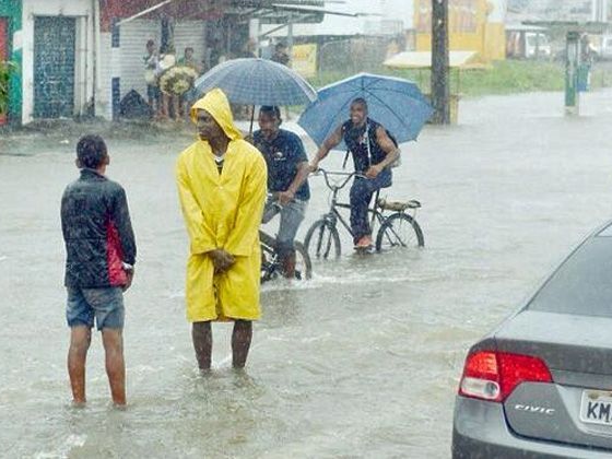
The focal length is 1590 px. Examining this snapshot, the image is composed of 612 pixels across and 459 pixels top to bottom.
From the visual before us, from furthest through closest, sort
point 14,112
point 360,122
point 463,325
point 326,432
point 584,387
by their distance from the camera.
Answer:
point 14,112 → point 360,122 → point 463,325 → point 326,432 → point 584,387

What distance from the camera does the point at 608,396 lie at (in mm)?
5828

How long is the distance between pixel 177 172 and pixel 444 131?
2531 centimetres

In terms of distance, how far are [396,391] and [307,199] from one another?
11.8 ft

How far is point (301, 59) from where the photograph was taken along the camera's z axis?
4809 cm

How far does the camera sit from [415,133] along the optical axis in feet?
52.3

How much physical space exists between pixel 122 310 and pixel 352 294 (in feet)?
14.9

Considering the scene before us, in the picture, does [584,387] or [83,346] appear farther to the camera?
[83,346]

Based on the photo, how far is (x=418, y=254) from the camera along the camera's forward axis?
15477 mm

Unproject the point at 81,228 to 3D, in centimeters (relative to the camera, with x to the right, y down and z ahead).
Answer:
(-121, 0, 859)

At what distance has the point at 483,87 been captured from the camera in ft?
187

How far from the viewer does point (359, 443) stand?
835cm

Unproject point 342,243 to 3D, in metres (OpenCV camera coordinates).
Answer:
(0.38, 0.14, 16.33)

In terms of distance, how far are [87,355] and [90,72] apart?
23689 mm

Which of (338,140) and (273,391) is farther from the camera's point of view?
(338,140)

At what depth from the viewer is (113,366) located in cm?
882

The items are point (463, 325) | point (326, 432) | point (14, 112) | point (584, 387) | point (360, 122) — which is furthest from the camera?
point (14, 112)

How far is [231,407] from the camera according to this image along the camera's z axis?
908cm

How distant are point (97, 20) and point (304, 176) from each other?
72.1 feet

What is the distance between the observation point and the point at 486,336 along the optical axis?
20.3 ft

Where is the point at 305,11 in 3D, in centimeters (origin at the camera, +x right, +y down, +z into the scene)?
(-1, -502, 3663)

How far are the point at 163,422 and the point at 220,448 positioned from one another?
2.03 feet

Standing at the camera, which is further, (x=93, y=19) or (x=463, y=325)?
(x=93, y=19)
